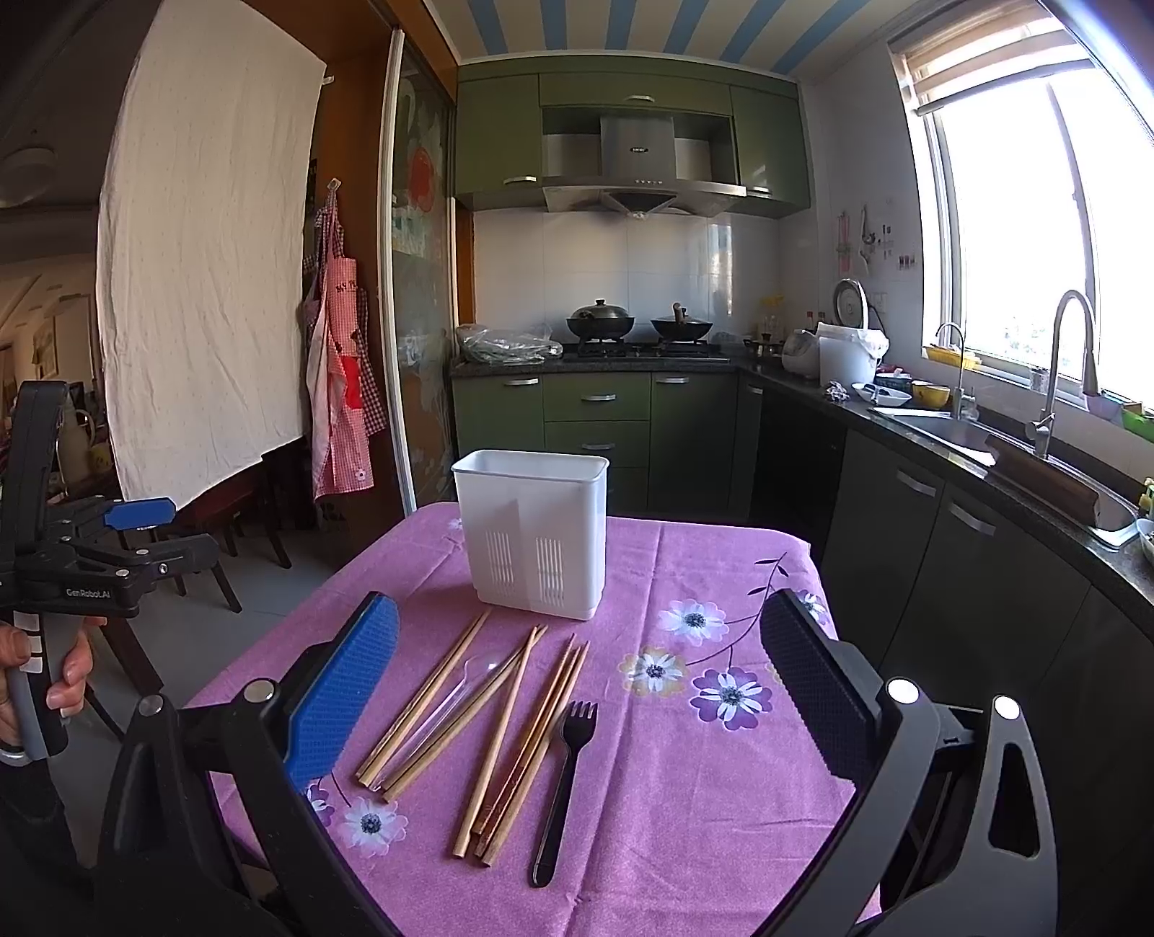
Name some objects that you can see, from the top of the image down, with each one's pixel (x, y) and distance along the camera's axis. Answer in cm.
- silver range hood: [638, 177], 165.4 cm
- black wok: [585, 328], 198.1 cm
- black wok: [668, 329], 200.4 cm
- white plastic container: [848, 357], 118.7 cm
- yellow bowl: [927, 395], 102.3 cm
- red checkered apron: [341, 463], 128.6 cm
- white plastic container: [534, 523], 40.5 cm
- clear plastic spoon: [475, 670], 36.6 cm
- black plastic fork: [578, 726], 30.1 cm
- wooden chopstick: [394, 738], 28.7 cm
- wooden chopstick: [420, 760], 27.1 cm
- wooden chopstick: [484, 776], 26.1 cm
- wooden chopstick: [483, 824], 22.2 cm
- wooden chopstick: [503, 829], 21.8 cm

